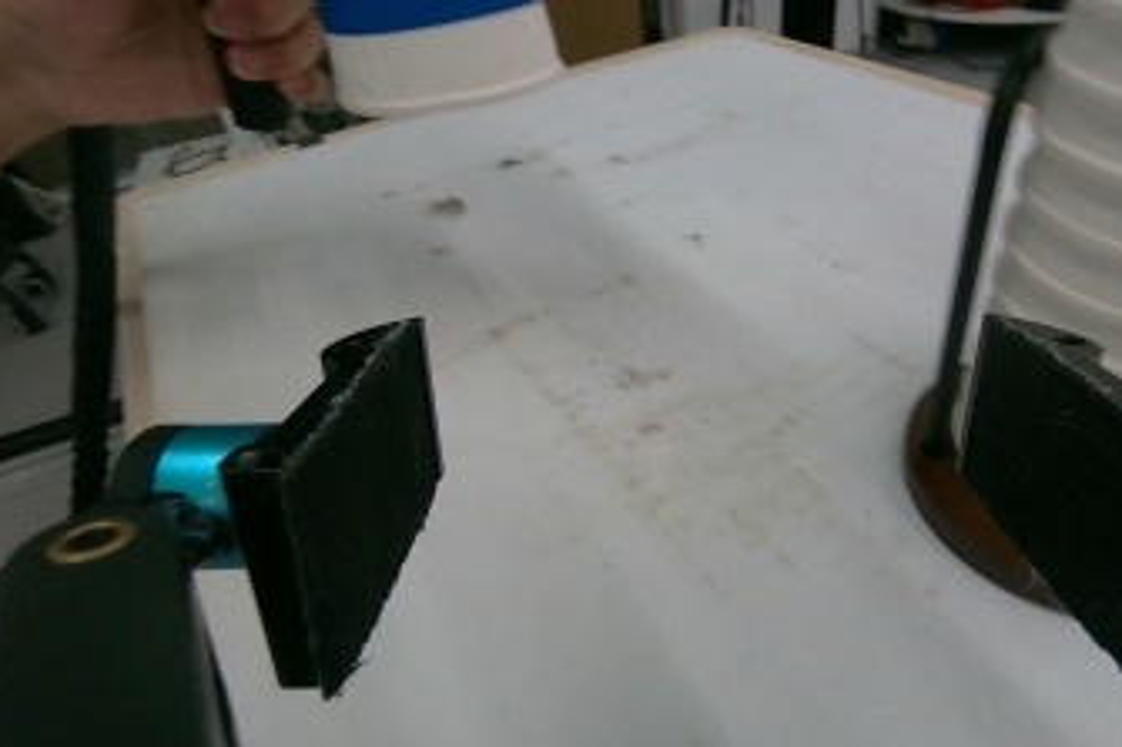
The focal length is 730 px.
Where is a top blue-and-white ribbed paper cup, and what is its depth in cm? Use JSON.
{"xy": [423, 51], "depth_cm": 21.7}
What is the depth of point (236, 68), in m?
0.269
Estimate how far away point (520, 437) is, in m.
0.272
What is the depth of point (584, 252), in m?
0.375
